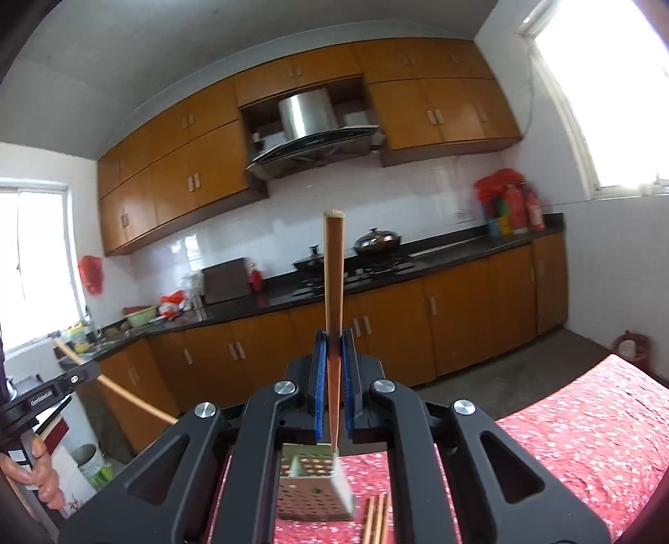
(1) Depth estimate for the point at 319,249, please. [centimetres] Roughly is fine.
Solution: 189 centimetres
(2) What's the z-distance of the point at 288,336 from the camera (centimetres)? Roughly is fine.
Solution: 140 centimetres
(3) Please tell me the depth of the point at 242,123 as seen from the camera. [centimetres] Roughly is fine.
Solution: 149 centimetres
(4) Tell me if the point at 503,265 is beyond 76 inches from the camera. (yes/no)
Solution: No
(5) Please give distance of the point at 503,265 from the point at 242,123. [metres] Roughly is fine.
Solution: 1.91 metres
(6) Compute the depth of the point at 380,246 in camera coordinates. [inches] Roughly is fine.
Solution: 59 inches
